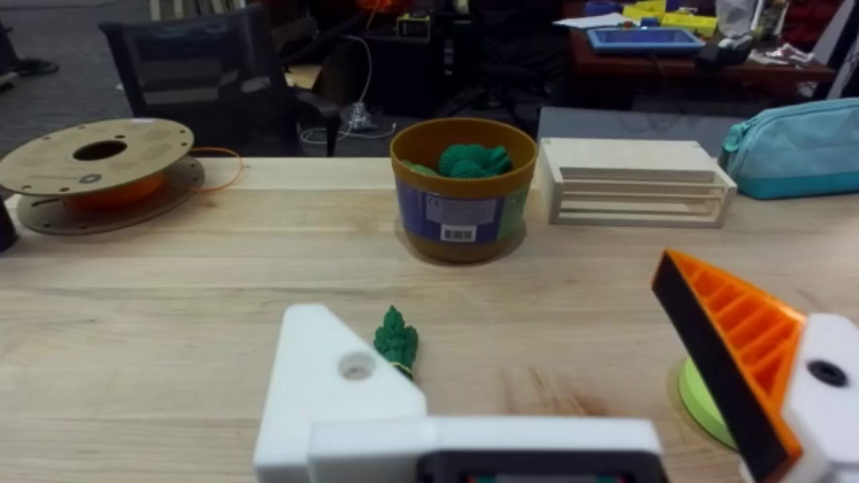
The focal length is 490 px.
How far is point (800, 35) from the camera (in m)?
1.760
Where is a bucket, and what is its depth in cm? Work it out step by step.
Location: (461, 213)
Edge pixels: (397, 190), (528, 190)
Apparent size = 528 - 397 = 131 px
Physical size: about 11.8 cm
Depth = focal length * physical size / apparent size = 490 * 11.8 / 131 = 44.1 cm
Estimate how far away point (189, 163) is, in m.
0.649
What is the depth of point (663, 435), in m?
0.325
